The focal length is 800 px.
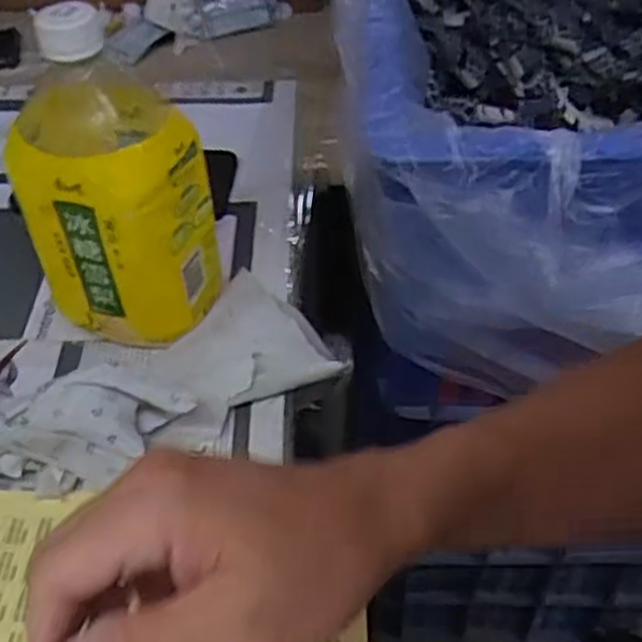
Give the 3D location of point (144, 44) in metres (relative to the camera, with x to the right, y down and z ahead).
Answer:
(-0.170, -0.266, 0.759)

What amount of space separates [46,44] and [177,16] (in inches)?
16.11

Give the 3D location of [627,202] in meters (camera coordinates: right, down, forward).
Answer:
(0.185, -0.071, 0.485)

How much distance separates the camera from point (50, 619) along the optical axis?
0.829ft

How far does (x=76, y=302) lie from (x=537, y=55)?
29.50 inches

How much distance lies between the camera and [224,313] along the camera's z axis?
1.673 feet

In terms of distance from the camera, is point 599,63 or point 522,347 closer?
point 522,347

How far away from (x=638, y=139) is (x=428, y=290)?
0.17 metres

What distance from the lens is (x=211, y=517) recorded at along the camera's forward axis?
10.19 inches

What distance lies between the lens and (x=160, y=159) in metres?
0.41

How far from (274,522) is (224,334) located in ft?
0.80

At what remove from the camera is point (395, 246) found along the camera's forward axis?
0.55 metres

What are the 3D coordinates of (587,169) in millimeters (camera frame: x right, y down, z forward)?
(157, -89, 473)

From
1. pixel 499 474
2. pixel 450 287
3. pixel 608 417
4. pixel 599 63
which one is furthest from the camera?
pixel 599 63

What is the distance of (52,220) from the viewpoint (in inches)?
16.92

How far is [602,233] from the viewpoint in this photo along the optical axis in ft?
1.63

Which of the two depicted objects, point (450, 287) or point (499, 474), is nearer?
point (499, 474)

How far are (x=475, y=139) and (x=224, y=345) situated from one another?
0.644ft

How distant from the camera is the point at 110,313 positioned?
1.558 feet

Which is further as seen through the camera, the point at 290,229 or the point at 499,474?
the point at 290,229

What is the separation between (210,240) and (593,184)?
0.764 ft

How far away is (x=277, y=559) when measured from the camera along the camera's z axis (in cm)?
26.1

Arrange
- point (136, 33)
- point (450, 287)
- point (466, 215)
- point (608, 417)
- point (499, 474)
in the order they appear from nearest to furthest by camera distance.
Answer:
point (499, 474) < point (608, 417) < point (466, 215) < point (450, 287) < point (136, 33)
